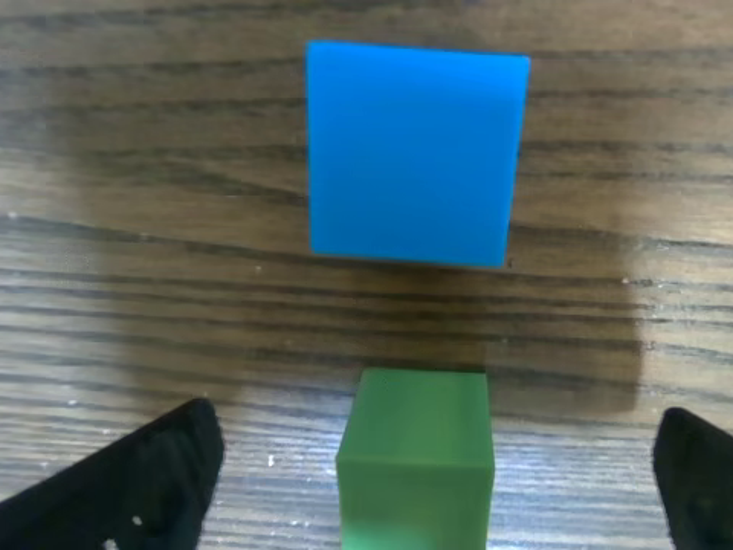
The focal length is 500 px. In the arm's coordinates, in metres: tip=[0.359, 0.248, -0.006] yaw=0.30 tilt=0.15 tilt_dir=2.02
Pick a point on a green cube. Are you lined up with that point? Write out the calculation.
Green cube: at (414, 459)
Spot straight below the gripper: (436, 433)
Gap right in the image ≈ -0.004 m
Gap up in the image ≈ 0.008 m (measured parallel to the ground, though from here the point appears below the landing spot)
Image right, in the arm's axes = (cos(yaw), sin(yaw)) = (cos(0.30), sin(0.30)) = (0.955, 0.296)
Image up, in the arm's axes = (-sin(yaw), cos(yaw)) = (-0.296, 0.955)
Move = gap right * image right + gap up * image up = -0.004 * (0.955, 0.296) + 0.008 * (-0.296, 0.955) = (-0.006, 0.006) m
Goal = tip + move = (0.359, 0.248) + (-0.006, 0.006) = (0.353, 0.254) m
Distance to move = sqrt((-0.006)^2 + 0.006^2) = 0.008 m
Lined up (within 0.02 m)? 0.008 < 0.02, so yes
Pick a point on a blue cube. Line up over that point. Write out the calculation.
Blue cube: at (414, 109)
Spot straight below the gripper: (436, 433)
Gap right in the image ≈ -0.004 m
Gap up in the image ≈ 0.062 m
Image right, in the arm's axes = (cos(yaw), sin(yaw)) = (cos(0.30), sin(0.30)) = (0.955, 0.296)
Image up, in the arm's axes = (-sin(yaw), cos(yaw)) = (-0.296, 0.955)
Move = gap right * image right + gap up * image up = -0.004 * (0.955, 0.296) + 0.062 * (-0.296, 0.955) = (-0.022, 0.058) m
Goal = tip + move = (0.359, 0.248) + (-0.022, 0.058) = (0.337, 0.306) m
Distance to move = sqrt((-0.022)^2 + 0.058^2) = 0.062 m
Lined up to begin with (within 0.02 m)? 0.062 >= 0.02, so no
